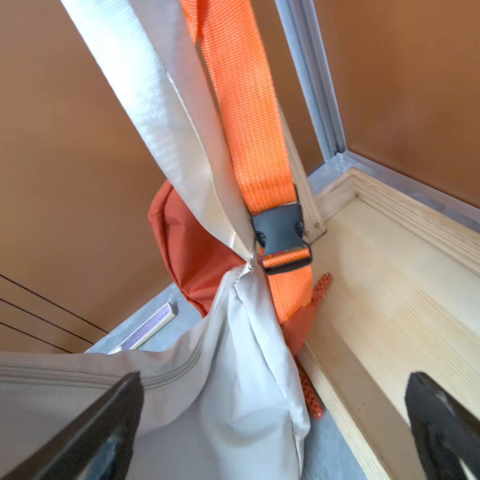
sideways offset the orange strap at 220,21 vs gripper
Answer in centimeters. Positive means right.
-3.3
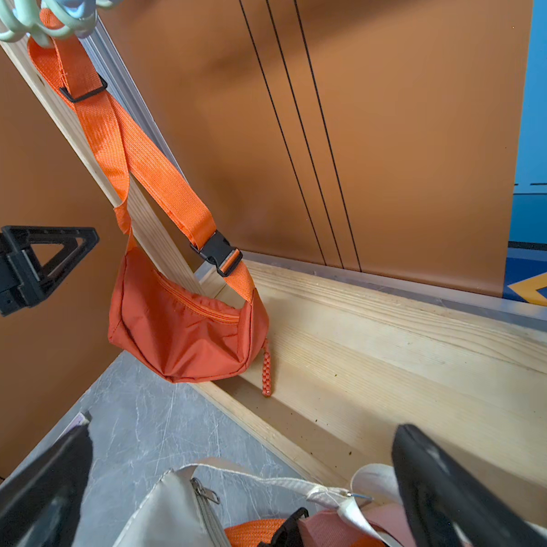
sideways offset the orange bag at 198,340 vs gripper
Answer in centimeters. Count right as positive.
-6.8
